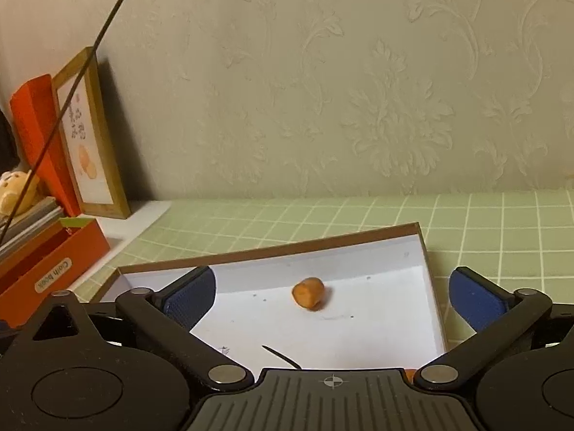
Can you estimate how wide the small orange fruit actually is?
Answer: Maybe 0.025 m.
So how far away from us is the box in this picture?
Answer: That's 0.316 m.
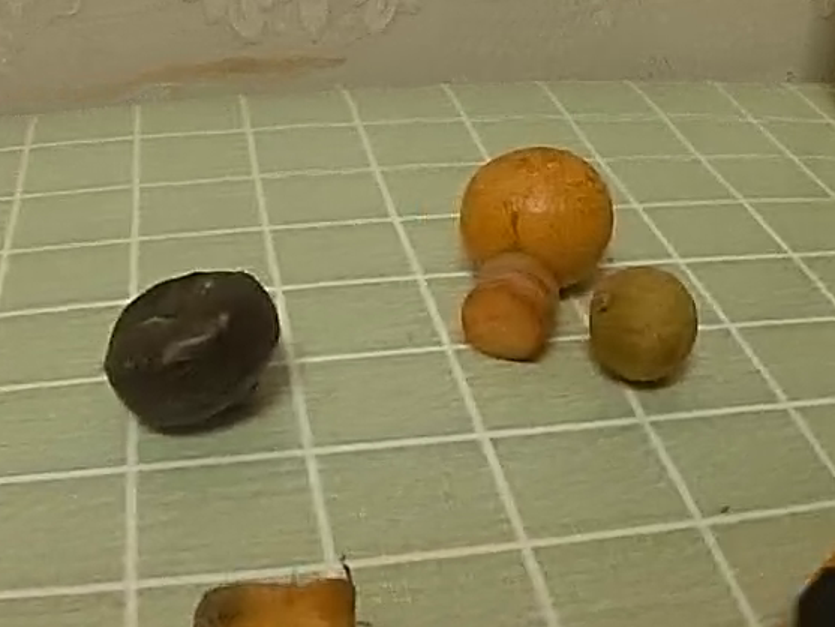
Can you estimate how wide the dark wrinkled fruit at pixel [189, 354] actually is?
Answer: Maybe 0.039 m.
So how far away from us is the dark wrinkled fruit at pixel [189, 354] in this picture?
Answer: That's 0.228 m.
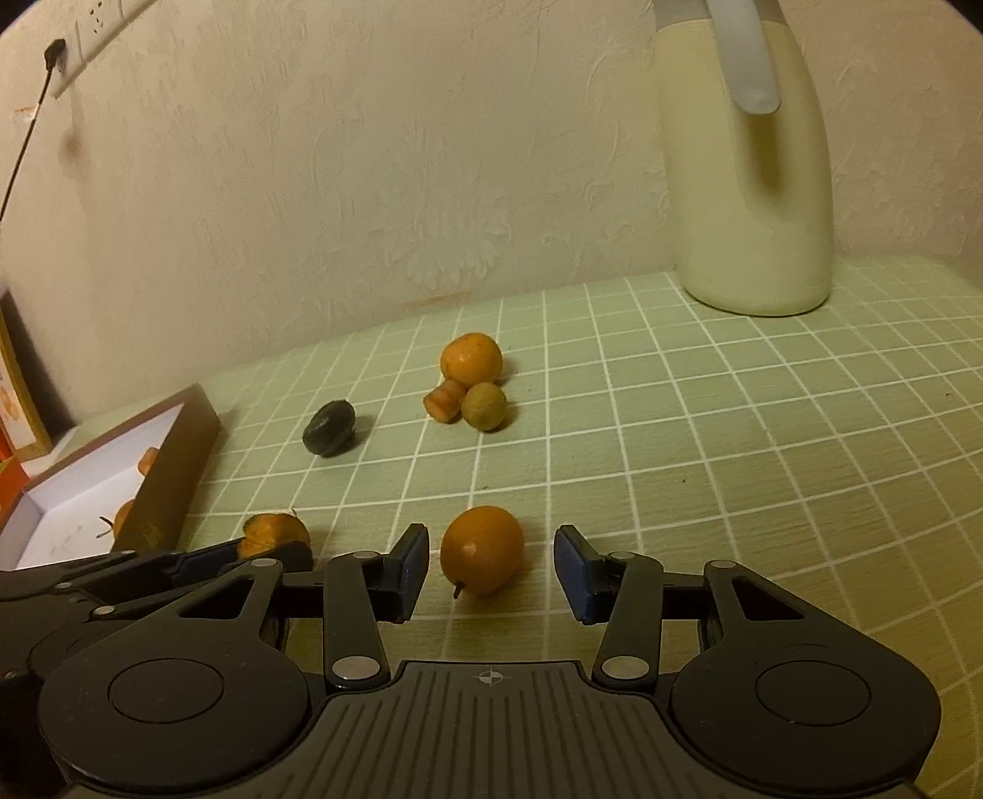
Can you estimate how wide the small orange actually is?
Answer: Maybe 0.032 m.
So how far away from us is the small orange in this picture?
Answer: That's 0.161 m.
